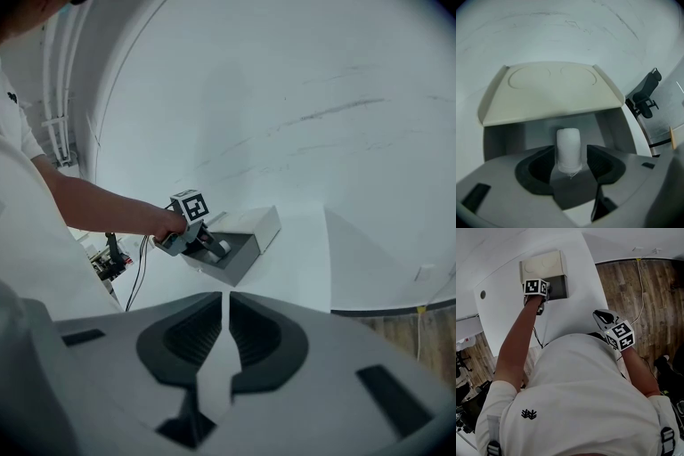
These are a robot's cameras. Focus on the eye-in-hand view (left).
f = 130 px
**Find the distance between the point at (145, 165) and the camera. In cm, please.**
75.0 cm

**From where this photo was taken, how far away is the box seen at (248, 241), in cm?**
28.7 cm

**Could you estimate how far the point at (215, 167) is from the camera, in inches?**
21.3 in

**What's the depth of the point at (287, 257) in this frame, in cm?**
27.9 cm

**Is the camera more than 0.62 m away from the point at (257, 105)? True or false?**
False

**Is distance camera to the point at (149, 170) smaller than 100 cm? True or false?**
True

